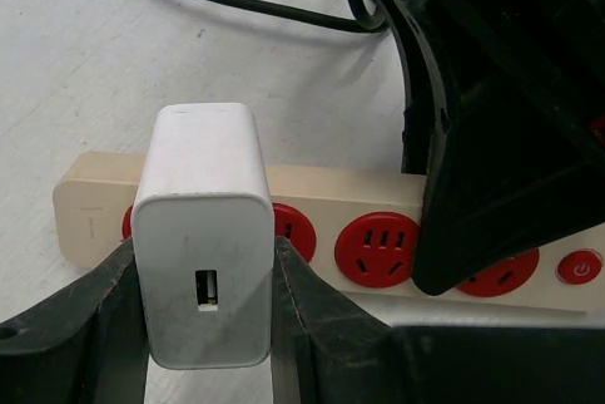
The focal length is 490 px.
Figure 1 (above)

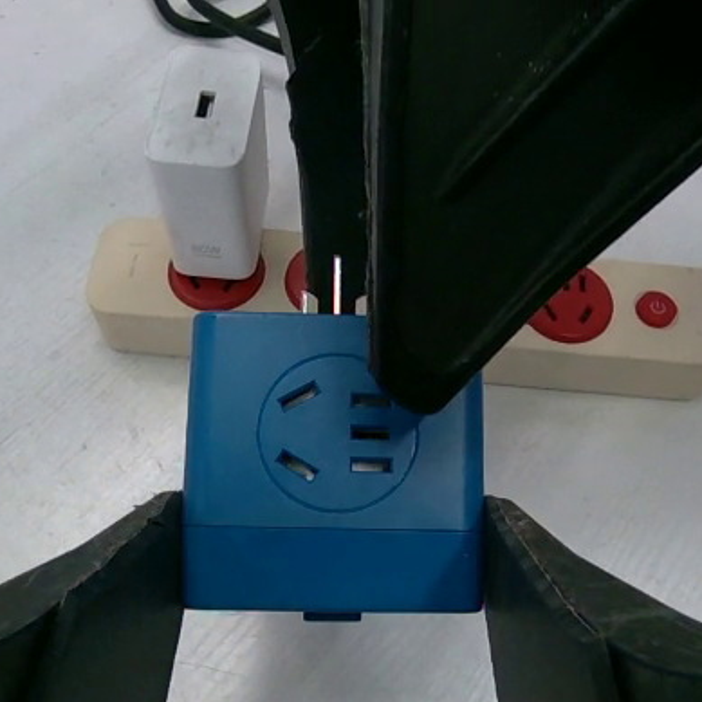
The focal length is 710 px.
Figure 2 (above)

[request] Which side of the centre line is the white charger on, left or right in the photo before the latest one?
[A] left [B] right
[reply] A
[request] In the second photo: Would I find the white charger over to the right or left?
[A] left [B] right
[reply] A
